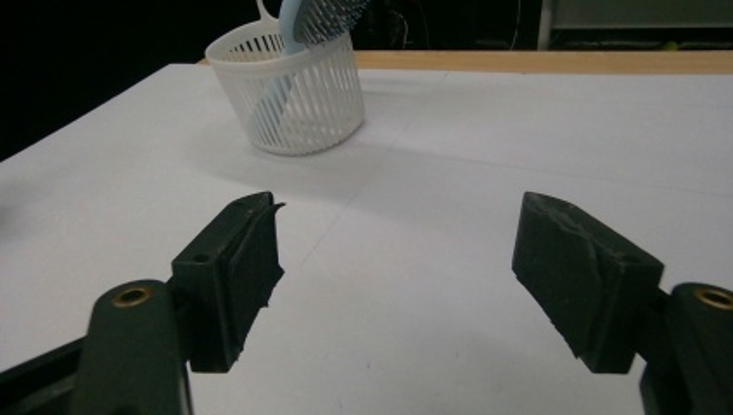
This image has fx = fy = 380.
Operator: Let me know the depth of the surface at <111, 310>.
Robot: 6.2 centimetres.
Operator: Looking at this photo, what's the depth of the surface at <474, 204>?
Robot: That's 26.0 centimetres.
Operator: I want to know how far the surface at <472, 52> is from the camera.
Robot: The surface at <472, 52> sits about 46.6 centimetres away.
